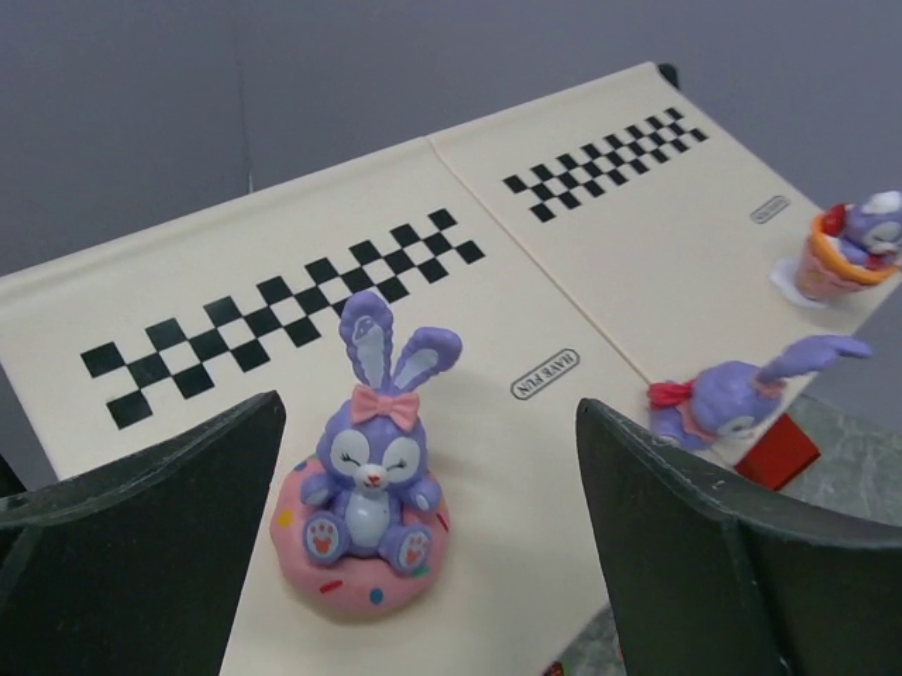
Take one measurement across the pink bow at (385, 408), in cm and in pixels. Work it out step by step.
True span ≈ 2.1 cm
Edge pixels: (352, 403), (417, 413)
Apparent span = sqrt((417 - 352)^2 + (413 - 403)^2) = 66 px
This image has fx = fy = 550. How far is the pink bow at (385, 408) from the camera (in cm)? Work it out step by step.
Depth = focal length * true span / apparent span = 550 * 2.1 / 66 = 17.5 cm
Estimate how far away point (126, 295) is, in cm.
22.8
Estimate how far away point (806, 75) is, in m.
0.511
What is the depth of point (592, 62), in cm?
53.6
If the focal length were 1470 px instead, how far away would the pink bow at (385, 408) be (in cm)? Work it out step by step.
Depth = focal length * true span / apparent span = 1470 * 2.1 / 66 = 46.8 cm
